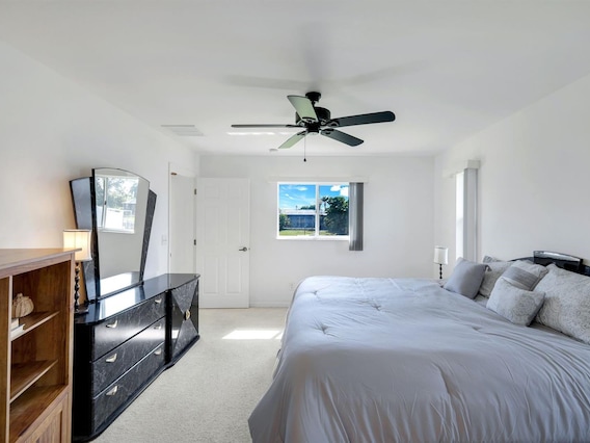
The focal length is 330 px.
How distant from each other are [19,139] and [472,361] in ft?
9.53

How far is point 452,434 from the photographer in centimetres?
144

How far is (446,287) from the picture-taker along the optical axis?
3081 millimetres

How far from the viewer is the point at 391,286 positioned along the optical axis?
10.1 feet

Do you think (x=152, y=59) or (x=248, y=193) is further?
(x=248, y=193)

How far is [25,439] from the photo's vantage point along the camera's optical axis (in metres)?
1.45

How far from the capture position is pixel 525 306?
209 cm

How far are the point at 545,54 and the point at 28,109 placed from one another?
333cm

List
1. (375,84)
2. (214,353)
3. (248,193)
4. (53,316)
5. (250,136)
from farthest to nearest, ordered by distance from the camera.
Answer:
(248,193) > (250,136) > (214,353) > (375,84) > (53,316)

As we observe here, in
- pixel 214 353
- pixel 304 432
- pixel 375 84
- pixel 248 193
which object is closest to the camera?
pixel 304 432

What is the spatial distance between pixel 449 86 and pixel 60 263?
2874 mm

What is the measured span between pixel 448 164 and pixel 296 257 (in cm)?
266

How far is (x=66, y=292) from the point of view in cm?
178

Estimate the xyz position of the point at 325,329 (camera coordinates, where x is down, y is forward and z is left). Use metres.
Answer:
(0.66, 2.00, -0.19)

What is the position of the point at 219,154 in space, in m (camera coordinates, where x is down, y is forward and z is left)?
(-1.06, 5.21, 1.19)

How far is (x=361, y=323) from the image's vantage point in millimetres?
2057

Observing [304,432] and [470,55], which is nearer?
[304,432]

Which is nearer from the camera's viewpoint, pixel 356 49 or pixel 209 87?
pixel 356 49

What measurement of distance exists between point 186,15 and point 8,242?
67.2 inches

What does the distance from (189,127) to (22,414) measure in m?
2.94

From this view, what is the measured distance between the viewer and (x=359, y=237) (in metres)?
5.16

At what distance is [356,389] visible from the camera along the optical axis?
1.50m

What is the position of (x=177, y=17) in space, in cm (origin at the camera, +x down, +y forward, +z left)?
(-107, 172, 61)
